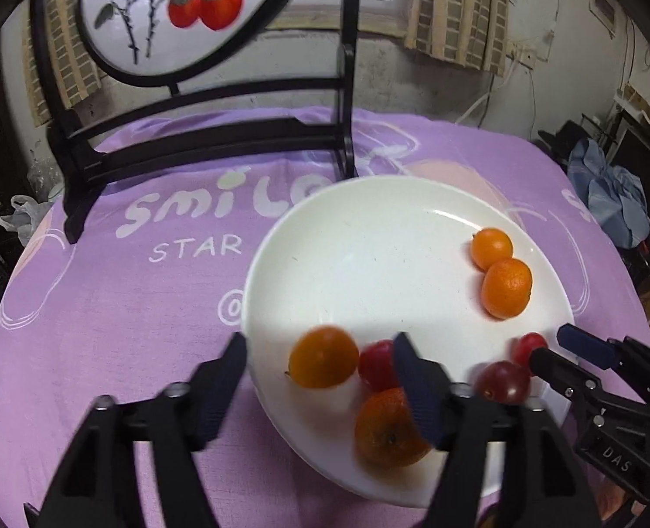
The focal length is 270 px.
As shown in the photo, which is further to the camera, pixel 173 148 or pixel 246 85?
pixel 173 148

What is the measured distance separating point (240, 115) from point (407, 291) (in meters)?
0.359

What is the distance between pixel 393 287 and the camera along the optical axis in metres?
0.196

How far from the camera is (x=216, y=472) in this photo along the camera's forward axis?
113mm

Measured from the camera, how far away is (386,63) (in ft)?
2.224

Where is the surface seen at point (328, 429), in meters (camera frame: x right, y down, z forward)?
(0.002, 0.090, 0.126)

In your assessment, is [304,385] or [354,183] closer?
[304,385]

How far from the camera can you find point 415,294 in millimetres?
193

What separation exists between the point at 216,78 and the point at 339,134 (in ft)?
2.385

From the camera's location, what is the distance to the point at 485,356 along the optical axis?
0.162m

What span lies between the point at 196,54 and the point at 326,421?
0.297 metres

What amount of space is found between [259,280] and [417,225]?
0.478ft

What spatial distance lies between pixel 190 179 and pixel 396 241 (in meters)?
0.232

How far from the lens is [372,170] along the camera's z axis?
293mm

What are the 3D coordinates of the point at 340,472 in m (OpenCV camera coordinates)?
(0.008, 0.098, 0.098)

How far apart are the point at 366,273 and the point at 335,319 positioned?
0.151 feet

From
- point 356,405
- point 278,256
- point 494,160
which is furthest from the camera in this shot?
point 494,160

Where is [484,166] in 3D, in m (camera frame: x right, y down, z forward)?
(0.216, -0.133, 0.298)

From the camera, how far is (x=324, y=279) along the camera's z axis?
0.195 meters

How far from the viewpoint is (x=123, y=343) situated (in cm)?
15.5

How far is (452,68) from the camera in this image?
0.669 m

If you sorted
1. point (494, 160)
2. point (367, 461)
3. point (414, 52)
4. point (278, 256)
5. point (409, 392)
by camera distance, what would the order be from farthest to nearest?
point (414, 52) → point (494, 160) → point (278, 256) → point (367, 461) → point (409, 392)

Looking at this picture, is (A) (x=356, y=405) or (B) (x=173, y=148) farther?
(B) (x=173, y=148)
